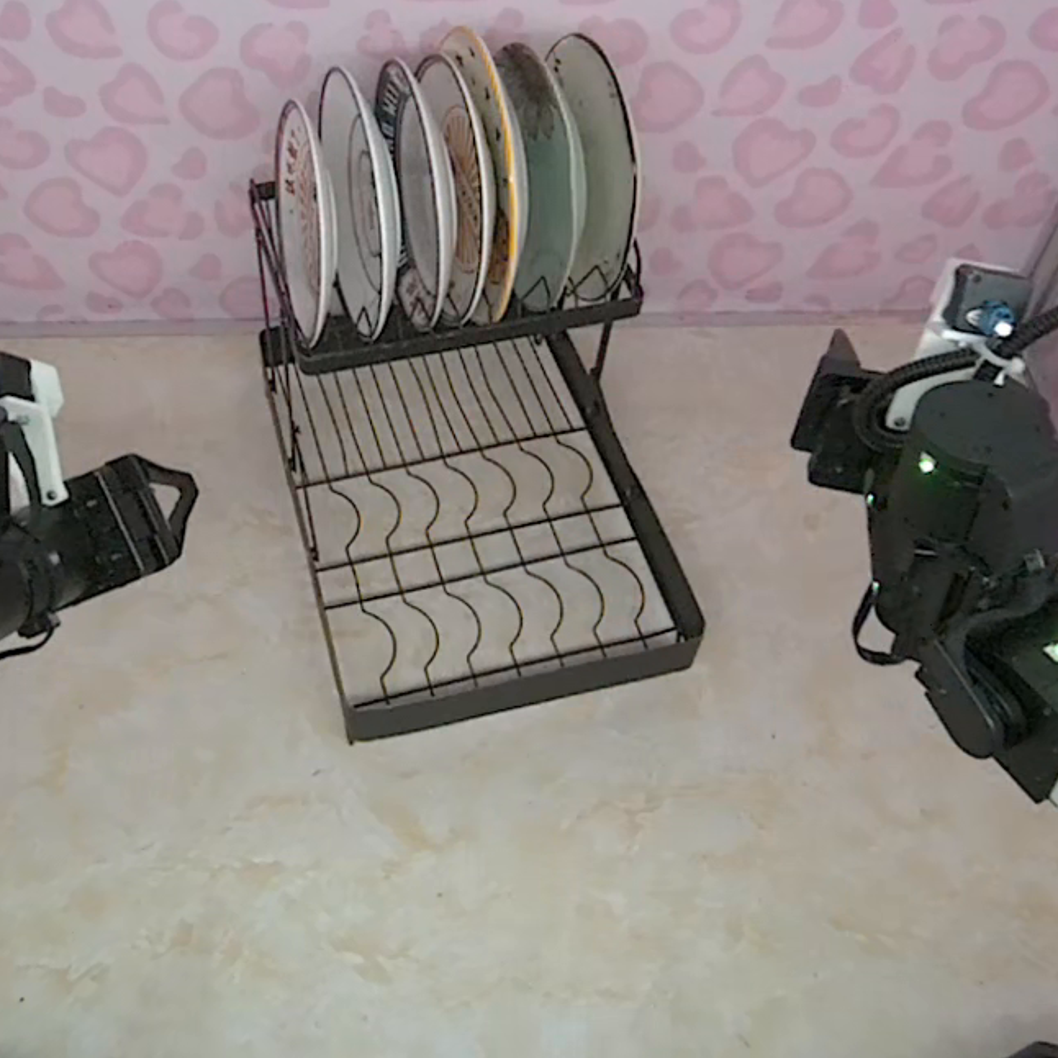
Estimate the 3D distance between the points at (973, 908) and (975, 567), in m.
0.453
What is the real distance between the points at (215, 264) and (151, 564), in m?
0.604
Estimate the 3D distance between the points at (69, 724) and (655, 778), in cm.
45.6
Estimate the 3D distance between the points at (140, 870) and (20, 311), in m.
0.605
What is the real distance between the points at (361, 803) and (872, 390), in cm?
49.8
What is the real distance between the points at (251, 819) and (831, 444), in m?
0.506
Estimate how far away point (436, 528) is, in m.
1.048
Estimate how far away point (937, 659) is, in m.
0.553
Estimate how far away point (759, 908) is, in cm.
86.9
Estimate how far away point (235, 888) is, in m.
0.879
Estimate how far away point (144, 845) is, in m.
0.899
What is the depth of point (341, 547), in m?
1.038
